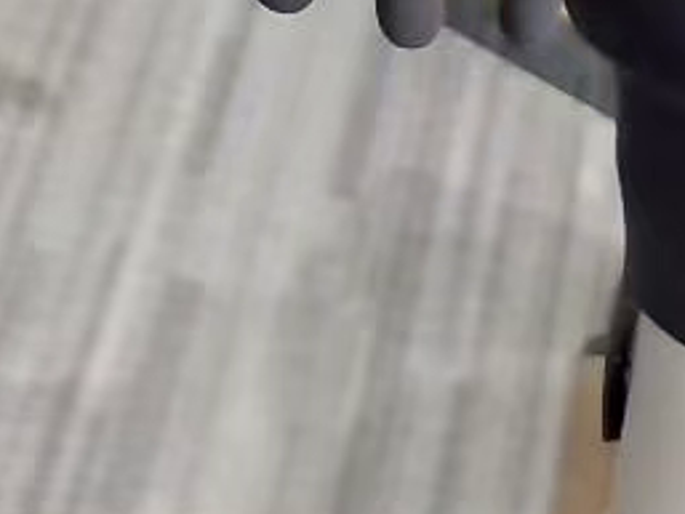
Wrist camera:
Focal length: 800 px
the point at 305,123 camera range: 26.6 inches
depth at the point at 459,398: 28.8 inches
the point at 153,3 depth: 24.7 inches
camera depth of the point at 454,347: 28.8 inches
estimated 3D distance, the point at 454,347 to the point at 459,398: 1.7 inches
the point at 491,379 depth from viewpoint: 29.4 inches
